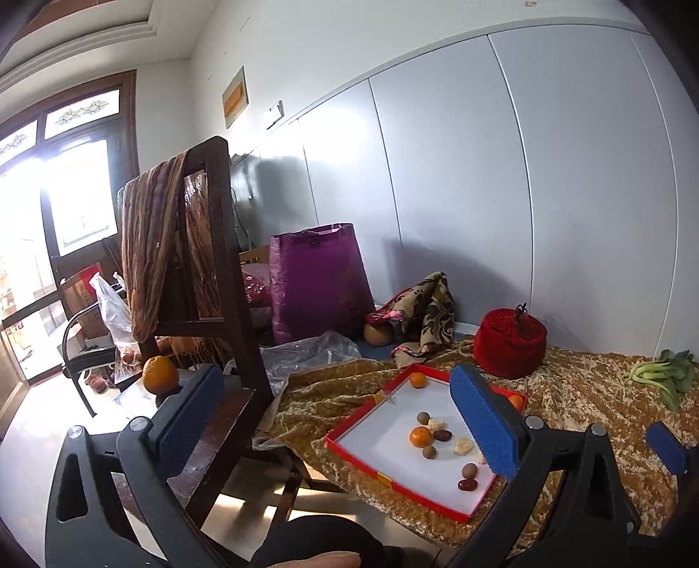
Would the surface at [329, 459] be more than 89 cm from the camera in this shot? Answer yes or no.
no
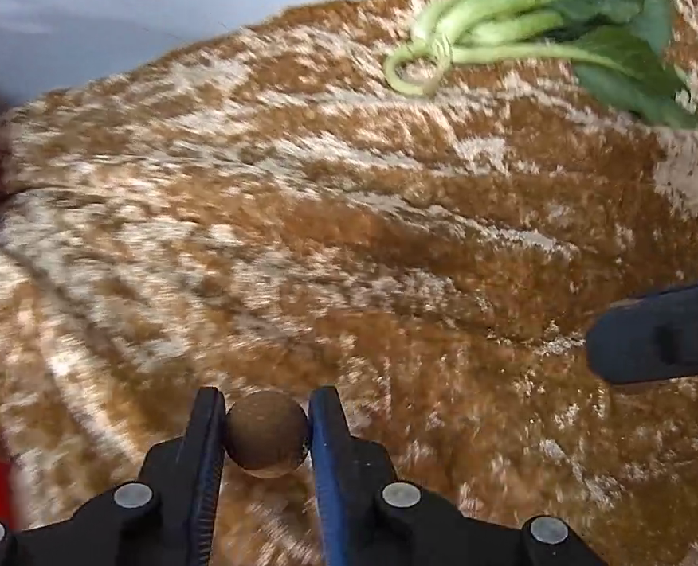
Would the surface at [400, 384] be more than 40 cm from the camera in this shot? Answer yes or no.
no
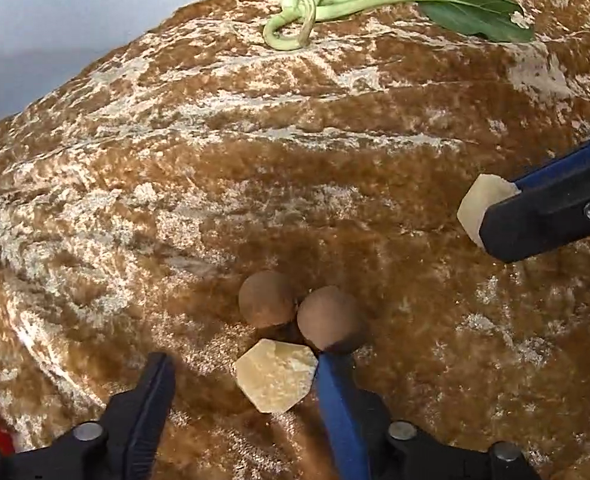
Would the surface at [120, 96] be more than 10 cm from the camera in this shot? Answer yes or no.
yes
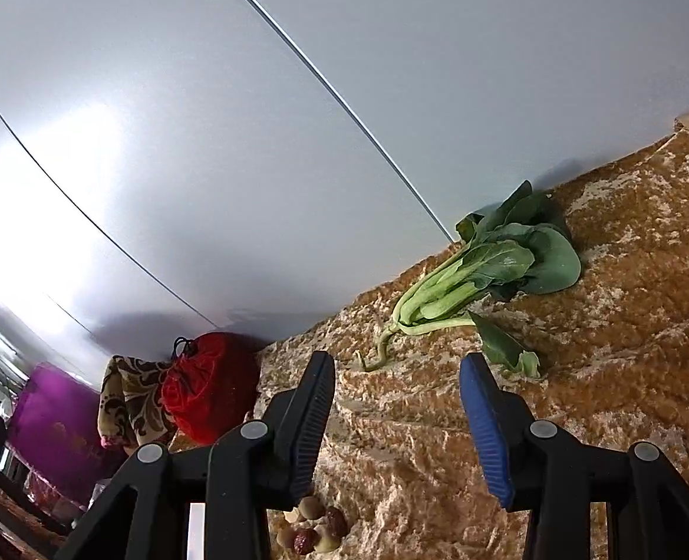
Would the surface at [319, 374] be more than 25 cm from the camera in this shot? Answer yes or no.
no
